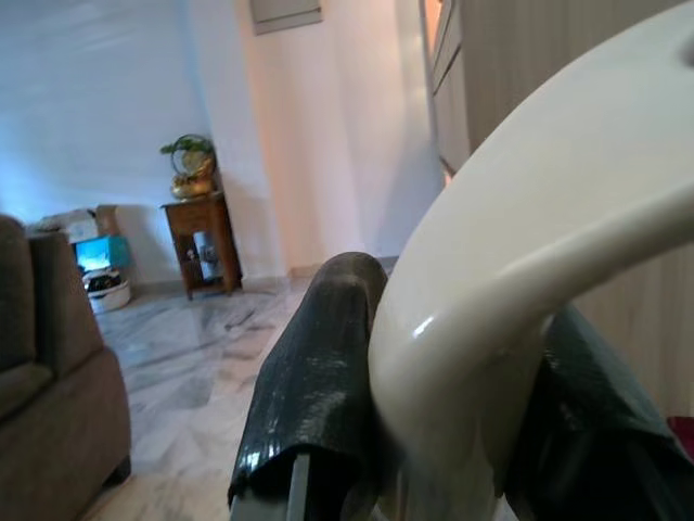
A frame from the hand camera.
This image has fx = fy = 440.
Roughly how far is the surface at <536, 29> from the surface at <645, 284> in the actual scene? (in inches) A rough figure will do. Use a full sentence.
In the real scene, the surface at <536, 29> and the surface at <645, 284> are separated by 23 inches, point to point.
How far off is the surface at <536, 29> from whoever took this picture? (in inches) A rough figure will do. Use a full sentence.
In camera coordinates, the surface at <536, 29> has a depth of 33 inches.
Please estimate how far the surface at <460, 75> lies from the surface at <448, 17>. (in inches) A rough figure will do. Use a full sentence.
The Euclidean distance from the surface at <460, 75> to the surface at <448, 17> measures 7 inches.
Please report the distance between the lens and the surface at <578, 35>. (in inches) A rough figure will do. Use a full sentence.
Along the camera's viewing axis, the surface at <578, 35> is 33 inches out.
How far is the surface at <645, 284> from where the picture was taken? (in inches) A rough figure will do. Use a full sentence.
The surface at <645, 284> appears at a camera distance of 37 inches.
Estimate the camera's range to the surface at <486, 71>. (in inches) A rough figure will do. Use a full sentence.
In this image, the depth of the surface at <486, 71> is roughly 35 inches.
